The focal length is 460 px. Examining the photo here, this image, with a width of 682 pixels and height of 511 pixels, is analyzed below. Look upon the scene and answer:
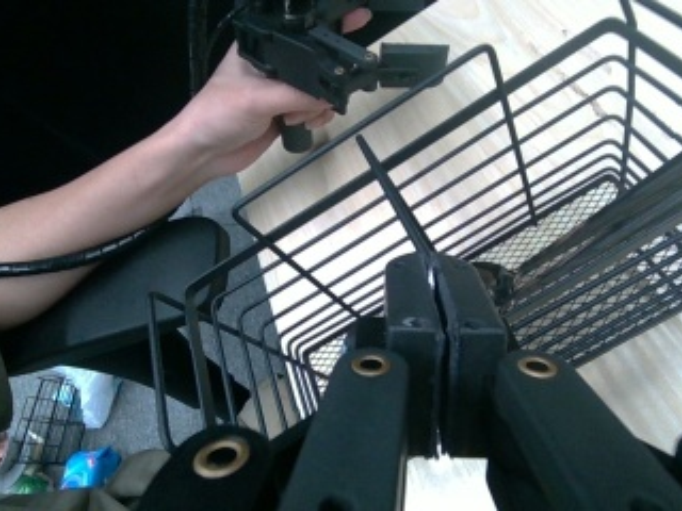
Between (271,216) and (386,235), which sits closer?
(386,235)

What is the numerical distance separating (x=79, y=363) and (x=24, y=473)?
108.9 centimetres

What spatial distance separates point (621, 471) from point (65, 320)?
408 millimetres

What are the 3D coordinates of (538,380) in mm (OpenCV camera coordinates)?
(28, 18, 64)

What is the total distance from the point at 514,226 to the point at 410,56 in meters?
0.119

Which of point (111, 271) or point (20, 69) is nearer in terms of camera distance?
point (111, 271)

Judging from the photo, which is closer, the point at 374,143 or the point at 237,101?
the point at 237,101

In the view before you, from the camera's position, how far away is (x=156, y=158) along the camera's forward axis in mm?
324

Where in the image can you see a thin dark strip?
[391, 196]

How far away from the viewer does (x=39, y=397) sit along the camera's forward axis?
136.2cm

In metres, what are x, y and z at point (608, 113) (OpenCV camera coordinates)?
(0.174, -0.092, 0.286)

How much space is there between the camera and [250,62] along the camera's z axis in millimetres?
287

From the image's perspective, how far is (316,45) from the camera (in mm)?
264

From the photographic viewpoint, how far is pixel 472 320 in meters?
0.076

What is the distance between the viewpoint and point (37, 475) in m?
1.246

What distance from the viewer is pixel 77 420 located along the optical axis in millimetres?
1270

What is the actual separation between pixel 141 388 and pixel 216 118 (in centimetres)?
119.1

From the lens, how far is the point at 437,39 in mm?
390
